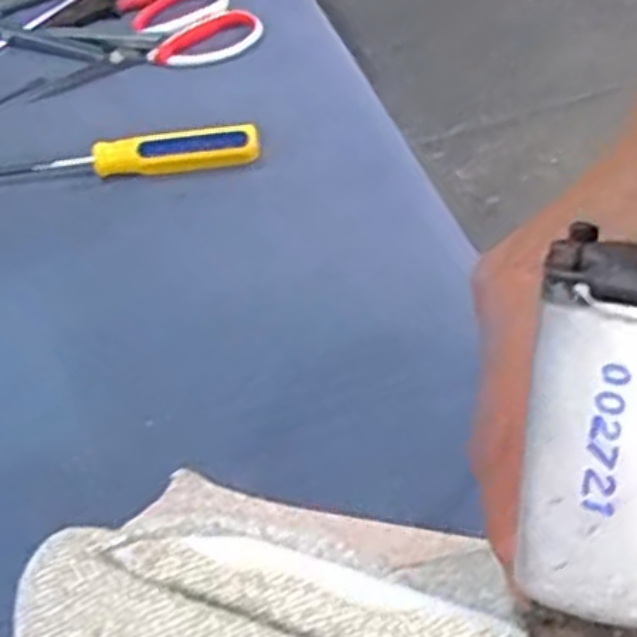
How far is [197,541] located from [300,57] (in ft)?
1.776

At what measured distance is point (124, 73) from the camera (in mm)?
757

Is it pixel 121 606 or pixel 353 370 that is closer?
pixel 121 606

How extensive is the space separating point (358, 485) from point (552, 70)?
1.555 meters

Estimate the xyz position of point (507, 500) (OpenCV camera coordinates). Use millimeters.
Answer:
(53, 50, 268)

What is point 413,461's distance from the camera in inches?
20.89

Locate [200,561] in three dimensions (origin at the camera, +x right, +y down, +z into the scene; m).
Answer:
(-0.035, 0.072, 0.306)

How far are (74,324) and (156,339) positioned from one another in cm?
5.1

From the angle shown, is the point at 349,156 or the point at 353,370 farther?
the point at 349,156

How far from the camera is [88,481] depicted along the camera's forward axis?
1.803 feet

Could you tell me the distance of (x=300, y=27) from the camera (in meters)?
0.791

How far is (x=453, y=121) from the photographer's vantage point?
5.981ft

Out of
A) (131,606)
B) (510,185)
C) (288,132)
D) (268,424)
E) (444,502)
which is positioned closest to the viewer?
(131,606)

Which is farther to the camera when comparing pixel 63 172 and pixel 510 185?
pixel 510 185

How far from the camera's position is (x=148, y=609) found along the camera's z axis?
30.5 centimetres

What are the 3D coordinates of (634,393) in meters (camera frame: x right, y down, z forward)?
(0.074, 0.017, 0.220)

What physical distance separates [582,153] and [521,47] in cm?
34.8

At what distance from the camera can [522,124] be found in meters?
1.803

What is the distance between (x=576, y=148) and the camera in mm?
1737

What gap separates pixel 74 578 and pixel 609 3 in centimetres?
197.5

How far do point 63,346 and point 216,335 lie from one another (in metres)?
0.091

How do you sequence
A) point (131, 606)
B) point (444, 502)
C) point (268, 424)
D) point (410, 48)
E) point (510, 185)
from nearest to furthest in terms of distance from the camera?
1. point (131, 606)
2. point (444, 502)
3. point (268, 424)
4. point (510, 185)
5. point (410, 48)

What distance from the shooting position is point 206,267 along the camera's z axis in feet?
2.061
